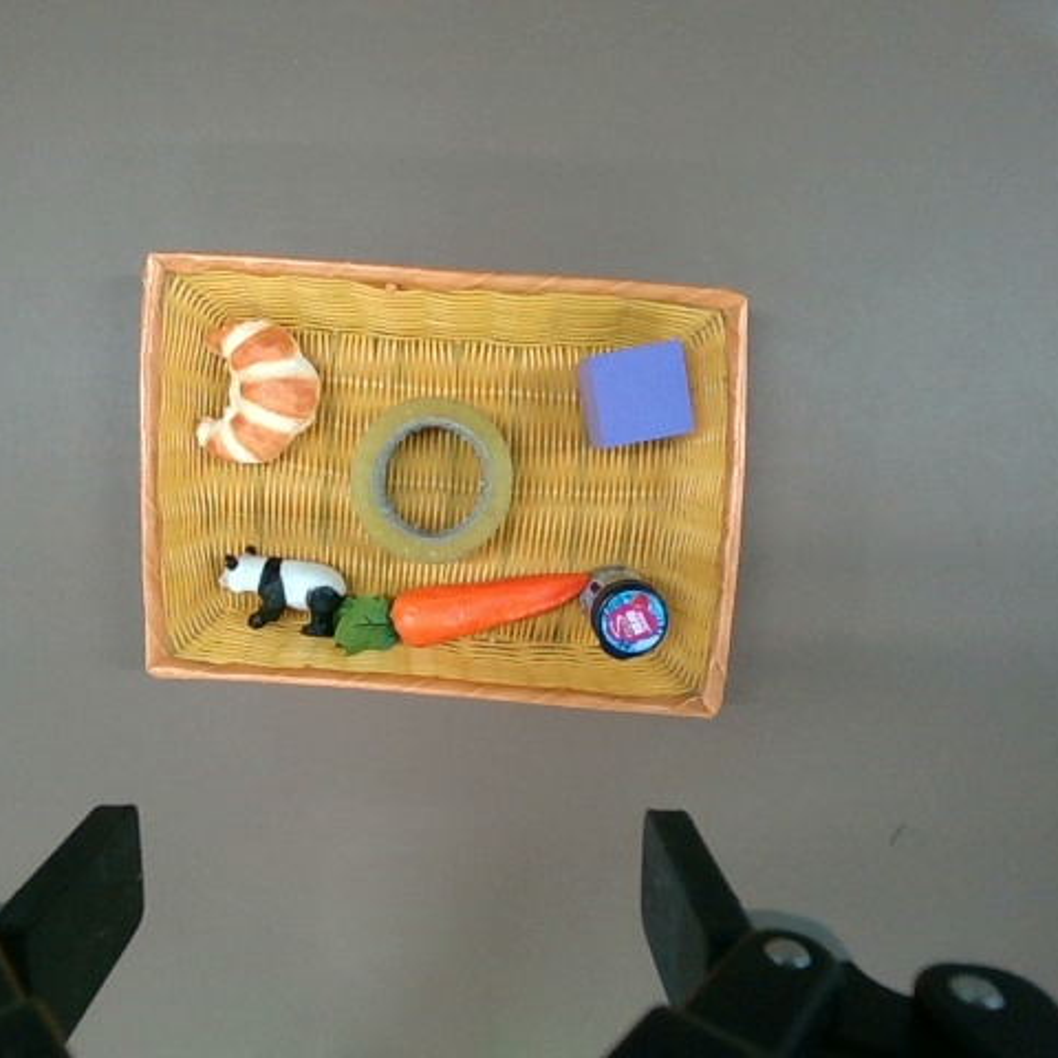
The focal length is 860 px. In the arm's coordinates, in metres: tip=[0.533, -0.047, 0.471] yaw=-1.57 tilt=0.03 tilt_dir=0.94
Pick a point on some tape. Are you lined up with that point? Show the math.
Tape: pixel (430, 413)
Going straight down, the gripper lands at: (448, 580)
Error right in the image ≈ -0.009 m
Error up in the image ≈ 0.119 m
Image right, in the arm's axes = (cos(yaw), sin(yaw)) = (cos(-1.57), sin(-1.57)) = (0.001, -1.000)
Image up, in the arm's axes = (-sin(yaw), cos(yaw)) = (1.000, 0.001)
Move = error right × image right + error up × image up = -0.009 × (0.001, -1.000) + 0.119 × (1.000, 0.001) = (0.119, 0.009) m
Goal = tip + move = (0.533, -0.047) + (0.119, 0.009) = (0.652, -0.038) m
Distance to move = √(0.119² + 0.009²) = 0.119 m
Lined up (within 0.02 m)? 0.119 ≥ 0.02, so no
